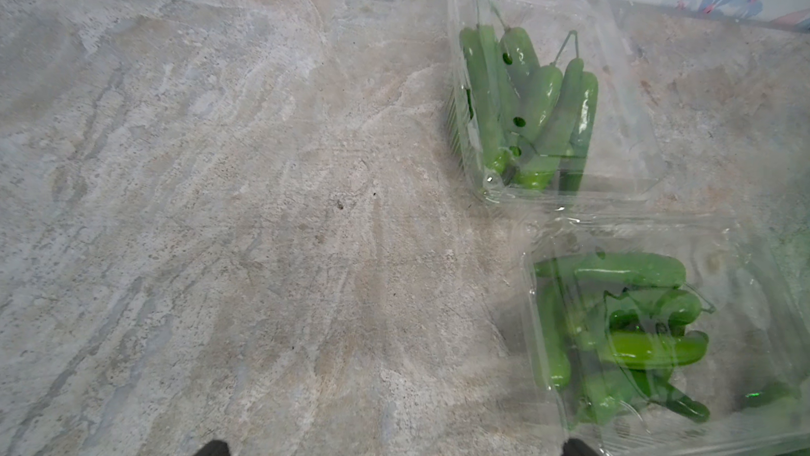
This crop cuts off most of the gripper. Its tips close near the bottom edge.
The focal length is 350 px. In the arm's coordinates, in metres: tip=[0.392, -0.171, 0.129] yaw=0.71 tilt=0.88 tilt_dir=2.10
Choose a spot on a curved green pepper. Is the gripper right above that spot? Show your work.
Curved green pepper: at (637, 269)
Spot straight below the gripper: (354, 428)
Gap right in the image ≈ 0.172 m
Gap up in the image ≈ 0.087 m
Image right, in the arm's axes = (cos(yaw), sin(yaw)) = (cos(0.71), sin(0.71)) = (0.758, 0.652)
Image up, in the arm's axes = (-sin(yaw), cos(yaw)) = (-0.652, 0.758)
Move = gap right · image right + gap up · image up = 0.172 · (0.758, 0.652) + 0.087 · (-0.652, 0.758) = (0.074, 0.178) m
Goal = tip + move = (0.392, -0.171) + (0.074, 0.178) = (0.466, 0.007) m
Distance to move = √(0.074² + 0.178²) = 0.193 m
Lined up (within 0.02 m)? 0.193 ≥ 0.02, so no
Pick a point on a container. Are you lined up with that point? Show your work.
Container: at (526, 143)
Spot straight below the gripper: (354, 428)
Gap right in the image ≈ 0.106 m
Gap up in the image ≈ 0.168 m
Image right, in the arm's axes = (cos(yaw), sin(yaw)) = (cos(0.71), sin(0.71)) = (0.758, 0.652)
Image up, in the arm's axes = (-sin(yaw), cos(yaw)) = (-0.652, 0.758)
Move = gap right · image right + gap up · image up = 0.106 · (0.758, 0.652) + 0.168 · (-0.652, 0.758) = (-0.029, 0.196) m
Goal = tip + move = (0.392, -0.171) + (-0.029, 0.196) = (0.363, 0.025) m
Distance to move = √((-0.029)² + 0.196²) = 0.198 m
Lined up (within 0.02 m)? 0.198 ≥ 0.02, so no
